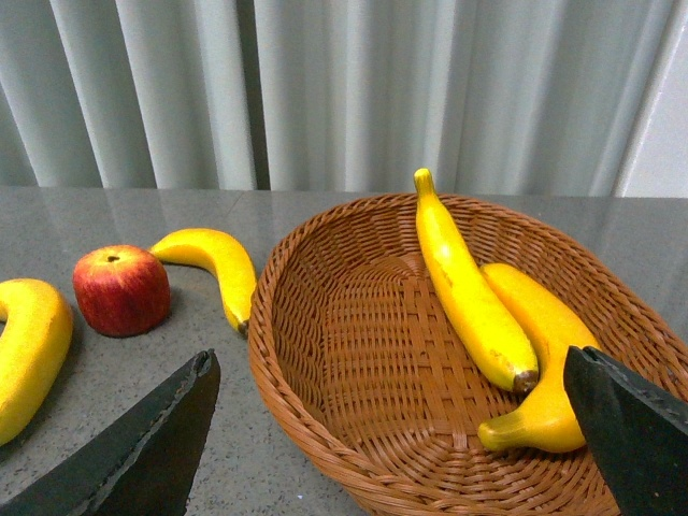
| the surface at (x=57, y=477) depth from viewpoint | 6.1 cm |
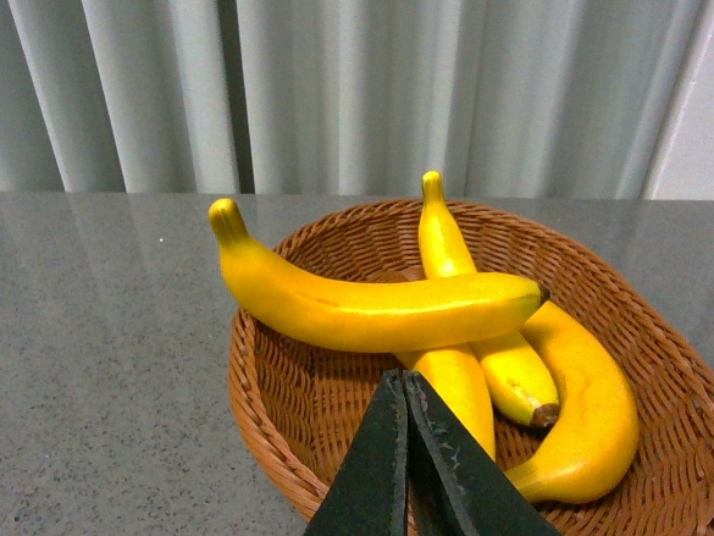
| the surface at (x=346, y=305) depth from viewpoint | 28.4 cm |
